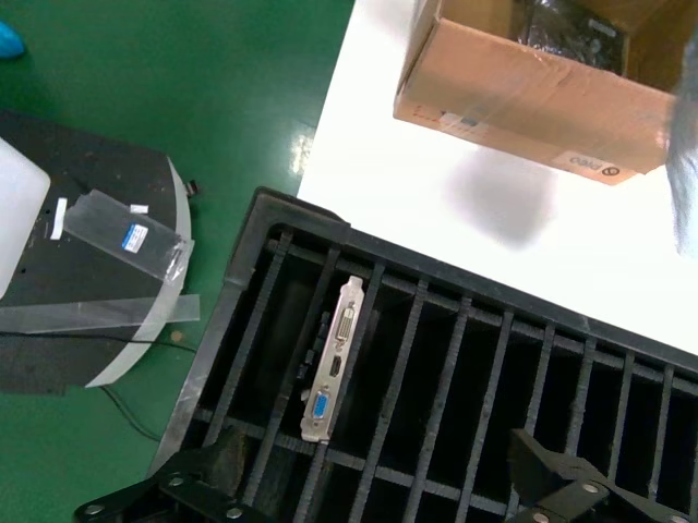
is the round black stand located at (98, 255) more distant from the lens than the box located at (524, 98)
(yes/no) Yes
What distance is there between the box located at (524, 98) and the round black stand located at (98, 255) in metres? 0.800 m
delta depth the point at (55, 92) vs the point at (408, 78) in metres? 0.645 m
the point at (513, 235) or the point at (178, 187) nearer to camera The point at (513, 235)
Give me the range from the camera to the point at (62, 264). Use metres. 0.821 m
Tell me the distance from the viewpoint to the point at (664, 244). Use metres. 0.557 m
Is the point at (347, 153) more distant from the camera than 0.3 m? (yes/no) Yes
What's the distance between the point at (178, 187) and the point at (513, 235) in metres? 0.713 m
